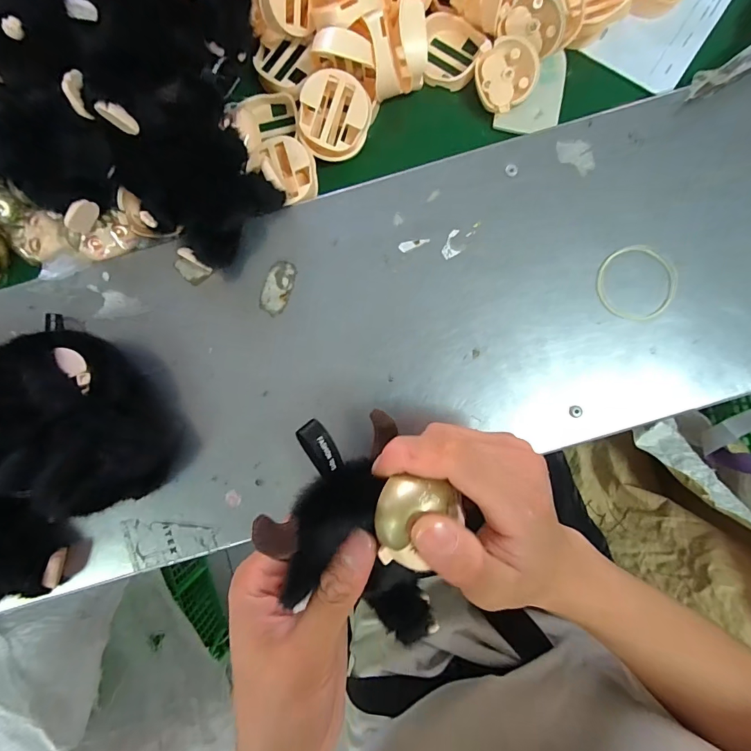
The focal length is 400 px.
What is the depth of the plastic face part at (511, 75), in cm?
32.1
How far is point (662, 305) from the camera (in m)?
0.300
